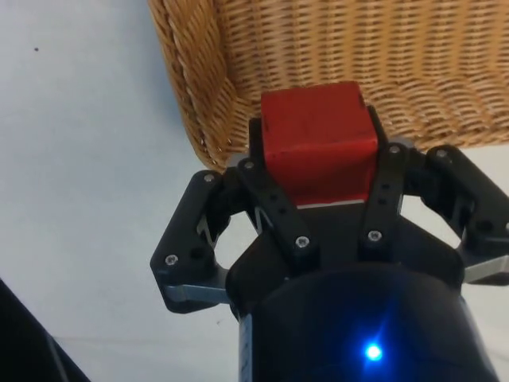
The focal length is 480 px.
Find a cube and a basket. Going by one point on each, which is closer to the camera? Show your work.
Cube: at (318, 139), depth ≈ 18.0 cm
Basket: at (192, 88), depth ≈ 30.1 cm
Depths: 18.0 < 30.1
Closer: cube
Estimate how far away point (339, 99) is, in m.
0.20
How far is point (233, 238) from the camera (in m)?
0.52
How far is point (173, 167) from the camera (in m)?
0.44
